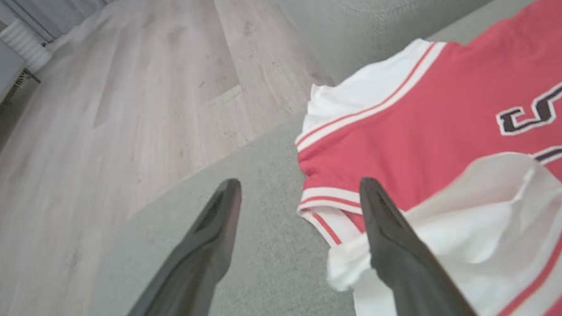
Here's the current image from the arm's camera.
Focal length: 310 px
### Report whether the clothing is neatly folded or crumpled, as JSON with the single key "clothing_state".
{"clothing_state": "crumpled"}

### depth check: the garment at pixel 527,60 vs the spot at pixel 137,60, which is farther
spot at pixel 137,60

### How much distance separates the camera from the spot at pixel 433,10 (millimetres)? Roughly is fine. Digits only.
408

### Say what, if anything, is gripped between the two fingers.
Nothing is clearly gripped, as the fingers are apart, though the right one is over or against the clothing.

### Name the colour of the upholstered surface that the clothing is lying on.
Grey

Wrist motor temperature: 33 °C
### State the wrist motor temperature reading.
The wrist motor temperature is 33 °C.

